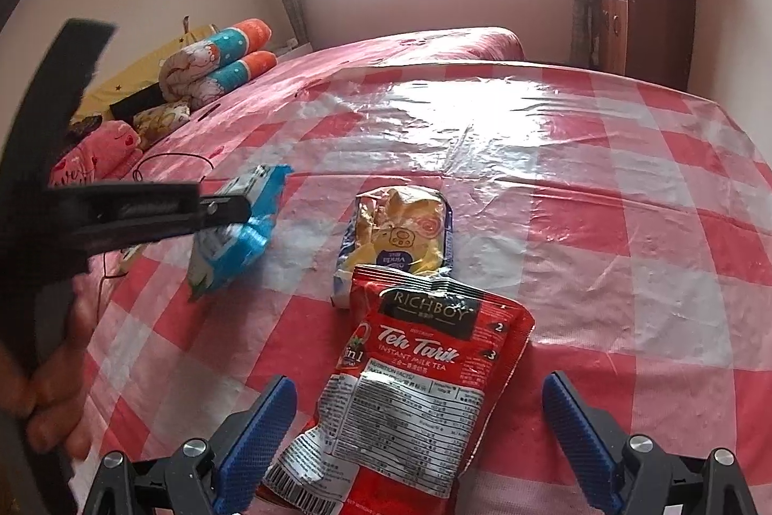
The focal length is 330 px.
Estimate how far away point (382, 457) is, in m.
0.094
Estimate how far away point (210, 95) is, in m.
1.321
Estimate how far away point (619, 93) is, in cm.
25.8
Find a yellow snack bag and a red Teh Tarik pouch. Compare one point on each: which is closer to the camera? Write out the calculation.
Yellow snack bag: at (398, 233), depth ≈ 16.4 cm
Red Teh Tarik pouch: at (403, 410), depth ≈ 10.1 cm
Compare the depths: 10.1 < 16.4
Closer to the camera: red Teh Tarik pouch
